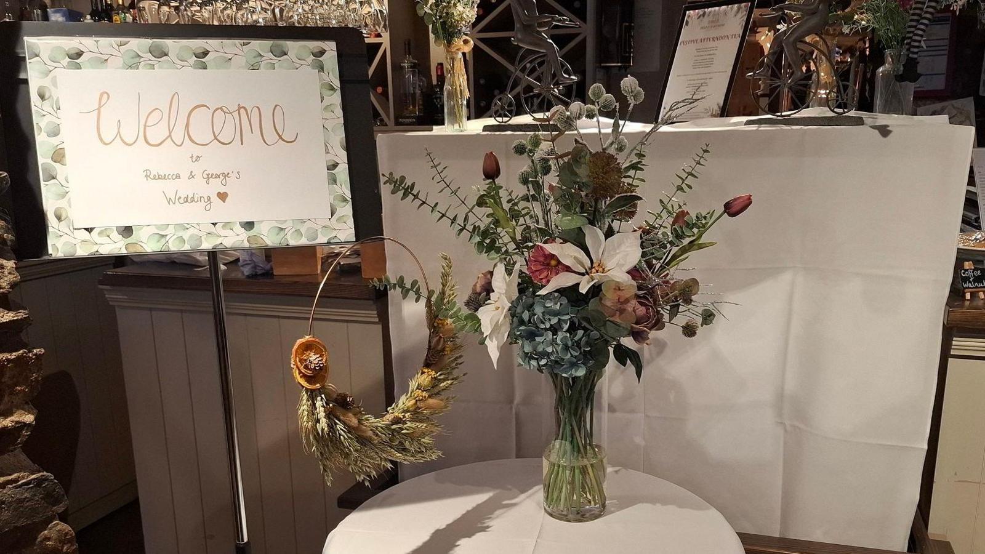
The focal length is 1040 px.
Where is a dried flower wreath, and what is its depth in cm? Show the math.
Location: (403, 418)
Endpoints: (322, 473), (454, 284)
Size in the image = √((454 - 322)² + (473 - 284)²) = 231 px
Physical size ≈ 36.7 cm
Depth = focal length × physical size / size in the image = 1040 × 36.7 / 231 = 165.2 cm
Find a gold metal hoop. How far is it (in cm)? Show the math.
Location: (349, 249)
Endpoints: (318, 285), (420, 261)
Size in the image = √((420 - 318)² + (285 - 261)²) = 105 px
Physical size ≈ 17.3 cm
Depth = focal length × physical size / size in the image = 1040 × 17.3 / 105 = 171.4 cm
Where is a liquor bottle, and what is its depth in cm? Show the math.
Location: (410, 88)
Endpoints: (408, 39), (411, 124)
Size in the image = √((411 - 408)² + (124 - 39)²) = 85 px
Physical size ≈ 31.9 cm
Depth = focal length × physical size / size in the image = 1040 × 31.9 / 85 = 390.3 cm
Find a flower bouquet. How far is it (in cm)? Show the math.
Location: (575, 270)
Endpoints: (567, 519), (595, 85)
Size in the image = √((595 - 567)² + (519 - 85)²) = 435 px
Physical size ≈ 66.2 cm
Depth = focal length × physical size / size in the image = 1040 × 66.2 / 435 = 158.3 cm
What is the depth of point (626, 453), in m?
1.979
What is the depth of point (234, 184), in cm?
170.7
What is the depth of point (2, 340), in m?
1.709
